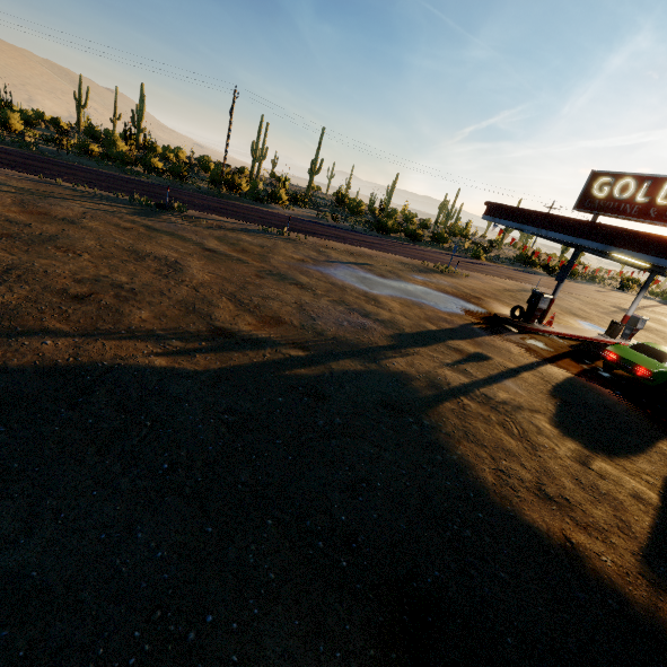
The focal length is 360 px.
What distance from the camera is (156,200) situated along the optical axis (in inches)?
782

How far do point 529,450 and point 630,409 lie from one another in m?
6.10

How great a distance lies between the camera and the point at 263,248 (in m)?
16.8

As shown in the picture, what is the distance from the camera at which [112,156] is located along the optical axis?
2848 centimetres

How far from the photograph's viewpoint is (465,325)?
14.3m

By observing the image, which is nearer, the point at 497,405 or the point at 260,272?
the point at 497,405

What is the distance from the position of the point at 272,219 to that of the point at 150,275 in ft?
53.8

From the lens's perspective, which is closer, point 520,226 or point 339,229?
point 520,226

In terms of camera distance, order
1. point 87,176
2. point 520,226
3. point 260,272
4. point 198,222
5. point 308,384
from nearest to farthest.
point 308,384, point 260,272, point 520,226, point 198,222, point 87,176

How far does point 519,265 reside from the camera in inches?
1825

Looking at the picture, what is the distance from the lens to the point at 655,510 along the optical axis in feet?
20.9

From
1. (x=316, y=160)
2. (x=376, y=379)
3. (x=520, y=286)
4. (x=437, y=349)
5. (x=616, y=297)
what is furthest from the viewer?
(x=316, y=160)

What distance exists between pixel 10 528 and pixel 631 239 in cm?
1535

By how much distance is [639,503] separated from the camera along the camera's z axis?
21.1 feet

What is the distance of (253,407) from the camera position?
6086 millimetres

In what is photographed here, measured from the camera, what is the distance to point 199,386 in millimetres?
6189

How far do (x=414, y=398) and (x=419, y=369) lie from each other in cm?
156

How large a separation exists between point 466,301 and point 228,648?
18.0 m

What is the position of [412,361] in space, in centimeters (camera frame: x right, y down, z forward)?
(208, 74, 954)

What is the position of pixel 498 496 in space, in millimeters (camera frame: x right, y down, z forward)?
(2580, 2544, 5706)

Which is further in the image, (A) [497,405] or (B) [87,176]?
(B) [87,176]

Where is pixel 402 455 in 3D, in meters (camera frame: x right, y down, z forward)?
(1.13, 2.00, 5.95)

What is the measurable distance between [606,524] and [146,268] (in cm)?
1203
